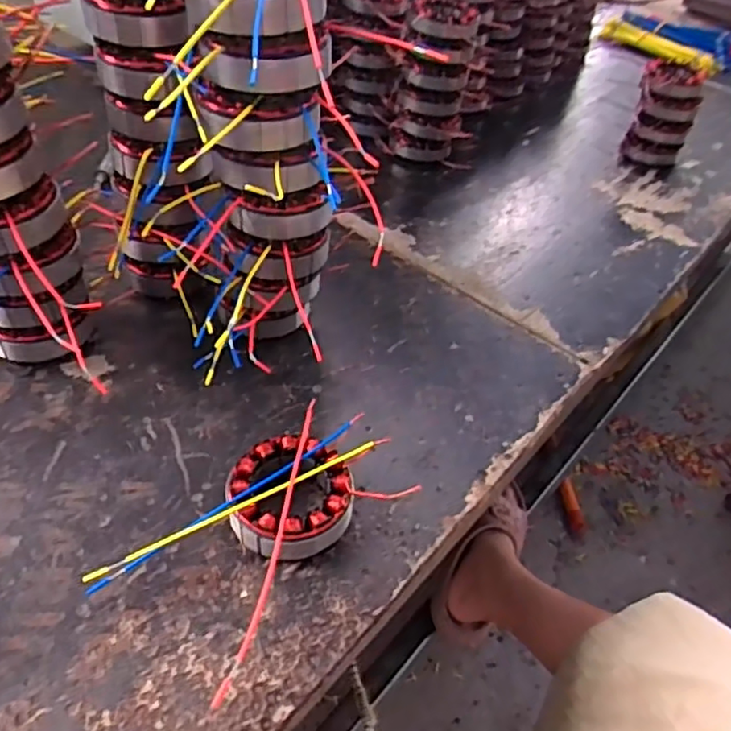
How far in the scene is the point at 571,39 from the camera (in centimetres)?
114.5

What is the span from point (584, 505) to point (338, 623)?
2.686 feet

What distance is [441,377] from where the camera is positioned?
1.902 ft

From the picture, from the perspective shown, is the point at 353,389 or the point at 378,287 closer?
the point at 353,389

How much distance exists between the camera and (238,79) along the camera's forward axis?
1.367 ft

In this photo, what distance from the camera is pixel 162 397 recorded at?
1.723ft

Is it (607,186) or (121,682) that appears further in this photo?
(607,186)

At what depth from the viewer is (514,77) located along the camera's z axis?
3.460ft

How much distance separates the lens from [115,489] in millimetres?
458

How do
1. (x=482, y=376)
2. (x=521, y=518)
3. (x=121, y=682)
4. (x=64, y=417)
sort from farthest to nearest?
1. (x=521, y=518)
2. (x=482, y=376)
3. (x=64, y=417)
4. (x=121, y=682)

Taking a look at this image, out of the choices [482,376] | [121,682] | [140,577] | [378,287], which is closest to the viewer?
[121,682]

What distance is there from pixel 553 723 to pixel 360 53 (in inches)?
32.31

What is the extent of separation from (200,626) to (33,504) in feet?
0.51

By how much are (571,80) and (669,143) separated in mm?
324

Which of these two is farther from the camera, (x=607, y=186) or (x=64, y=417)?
(x=607, y=186)

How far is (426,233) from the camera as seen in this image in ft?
2.41

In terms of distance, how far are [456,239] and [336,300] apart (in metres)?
0.20

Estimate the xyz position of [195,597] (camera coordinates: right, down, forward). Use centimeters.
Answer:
(-11.1, 15.2, 40.7)

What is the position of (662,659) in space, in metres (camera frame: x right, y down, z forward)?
(0.254, 0.251, 0.532)

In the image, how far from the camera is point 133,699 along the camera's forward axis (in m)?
0.36

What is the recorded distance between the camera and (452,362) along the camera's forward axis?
0.59m

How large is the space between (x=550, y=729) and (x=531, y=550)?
46.8 cm

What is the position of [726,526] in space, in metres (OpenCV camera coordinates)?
(0.640, 0.286, 1.105)
